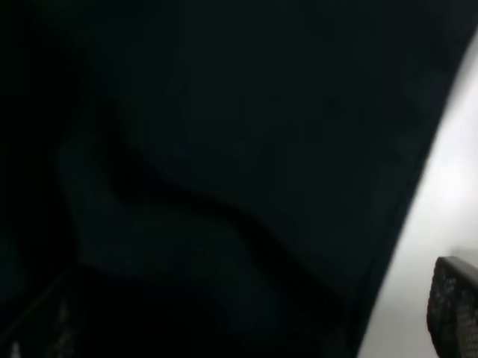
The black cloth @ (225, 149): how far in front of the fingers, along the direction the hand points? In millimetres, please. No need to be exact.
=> 25
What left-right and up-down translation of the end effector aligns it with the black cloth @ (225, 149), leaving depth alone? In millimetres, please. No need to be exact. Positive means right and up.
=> [-6, 32]
